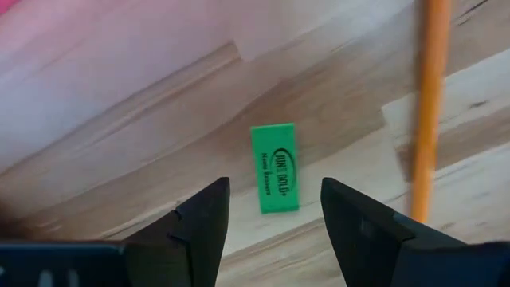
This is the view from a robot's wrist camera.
Q1. Would denying that the green eraser at (274, 167) is to the left of the orange pencil at (428, 104) be a mistake? Format: JSON
A1. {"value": "yes"}

Q2. If this photo were turned upside down, would the orange pencil at (428, 104) show up to the right or left of the green eraser at (274, 167)? Format: JSON
A2. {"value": "left"}

